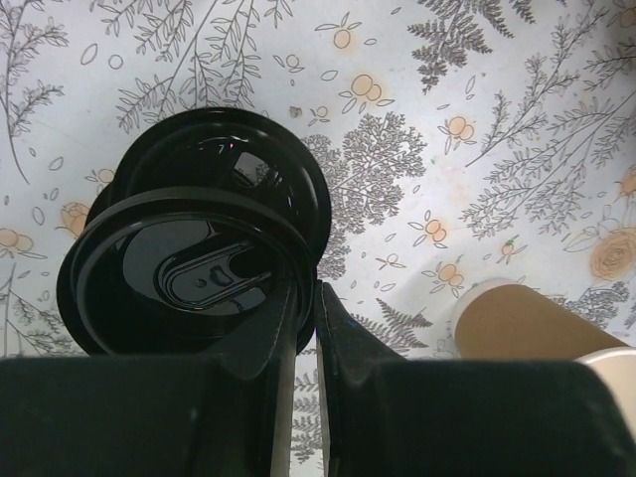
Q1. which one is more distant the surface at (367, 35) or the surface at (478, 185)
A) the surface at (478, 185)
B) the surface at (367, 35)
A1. A) the surface at (478, 185)

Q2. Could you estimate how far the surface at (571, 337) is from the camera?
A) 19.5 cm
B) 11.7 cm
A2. A) 19.5 cm

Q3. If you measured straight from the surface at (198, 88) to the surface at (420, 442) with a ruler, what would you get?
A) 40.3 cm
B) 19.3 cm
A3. B) 19.3 cm

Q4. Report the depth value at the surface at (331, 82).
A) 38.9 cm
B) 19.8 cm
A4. B) 19.8 cm

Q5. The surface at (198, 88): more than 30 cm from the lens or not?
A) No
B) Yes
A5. A) No

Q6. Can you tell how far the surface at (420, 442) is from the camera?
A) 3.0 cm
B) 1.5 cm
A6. A) 3.0 cm

